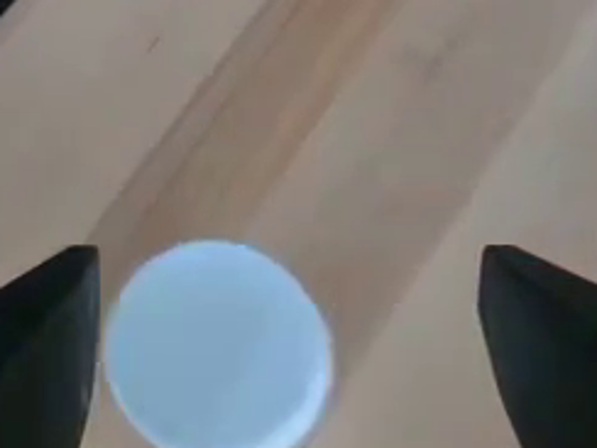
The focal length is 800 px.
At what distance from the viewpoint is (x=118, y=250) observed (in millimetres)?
208

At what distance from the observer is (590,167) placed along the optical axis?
21.5cm

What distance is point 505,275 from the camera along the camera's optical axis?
10.1cm

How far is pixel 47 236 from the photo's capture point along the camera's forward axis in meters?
0.208

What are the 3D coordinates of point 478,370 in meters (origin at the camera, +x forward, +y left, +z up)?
(0.201, -0.043, -0.035)

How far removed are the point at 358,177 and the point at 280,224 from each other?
0.080 feet

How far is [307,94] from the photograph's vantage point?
220 mm

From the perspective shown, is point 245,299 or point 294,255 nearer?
point 245,299

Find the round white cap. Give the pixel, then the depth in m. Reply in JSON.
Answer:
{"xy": [216, 353], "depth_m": 0.142}

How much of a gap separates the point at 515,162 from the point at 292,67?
0.215 ft

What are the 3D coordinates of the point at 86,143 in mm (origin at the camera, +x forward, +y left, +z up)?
(215, 59, 22)

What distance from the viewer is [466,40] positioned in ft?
0.737

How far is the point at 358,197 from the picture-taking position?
213 millimetres

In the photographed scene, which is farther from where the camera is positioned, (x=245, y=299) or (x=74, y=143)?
(x=74, y=143)

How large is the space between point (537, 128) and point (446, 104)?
0.081 feet

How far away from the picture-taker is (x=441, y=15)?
0.227 meters

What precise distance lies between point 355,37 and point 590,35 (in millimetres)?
65
